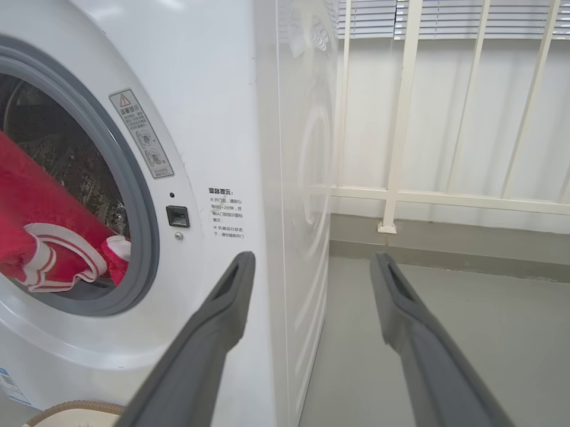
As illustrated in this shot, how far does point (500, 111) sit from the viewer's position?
1.050m

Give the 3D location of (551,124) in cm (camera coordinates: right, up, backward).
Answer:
(96.6, 32.8, -99.7)

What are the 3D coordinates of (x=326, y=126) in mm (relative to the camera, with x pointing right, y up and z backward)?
(70, 150, -513)

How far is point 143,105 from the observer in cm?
26.9

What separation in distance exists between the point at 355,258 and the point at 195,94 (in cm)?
100.8

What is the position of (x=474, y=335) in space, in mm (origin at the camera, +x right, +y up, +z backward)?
(519, -334, -737)

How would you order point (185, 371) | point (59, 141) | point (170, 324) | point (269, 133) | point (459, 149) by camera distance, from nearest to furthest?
point (185, 371) → point (269, 133) → point (170, 324) → point (59, 141) → point (459, 149)

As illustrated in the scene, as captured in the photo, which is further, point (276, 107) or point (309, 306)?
point (309, 306)

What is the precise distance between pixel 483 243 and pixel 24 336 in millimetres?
1336

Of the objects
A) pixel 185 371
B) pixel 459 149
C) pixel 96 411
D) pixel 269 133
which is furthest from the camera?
pixel 459 149

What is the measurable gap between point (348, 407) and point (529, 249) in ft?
3.108

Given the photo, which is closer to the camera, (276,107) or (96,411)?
(276,107)

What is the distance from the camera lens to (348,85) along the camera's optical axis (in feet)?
3.860

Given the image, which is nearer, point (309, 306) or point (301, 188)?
point (301, 188)

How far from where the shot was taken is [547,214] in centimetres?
112.1

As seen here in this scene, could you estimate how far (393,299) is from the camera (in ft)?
0.259

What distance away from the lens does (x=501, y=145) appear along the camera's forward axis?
3.540ft

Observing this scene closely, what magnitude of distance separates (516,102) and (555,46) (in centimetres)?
19.7

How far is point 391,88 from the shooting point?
1126mm

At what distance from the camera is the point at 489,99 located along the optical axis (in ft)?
3.447

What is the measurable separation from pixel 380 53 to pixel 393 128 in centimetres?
27.8

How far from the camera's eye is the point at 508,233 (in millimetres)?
1154

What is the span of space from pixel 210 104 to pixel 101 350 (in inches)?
16.22
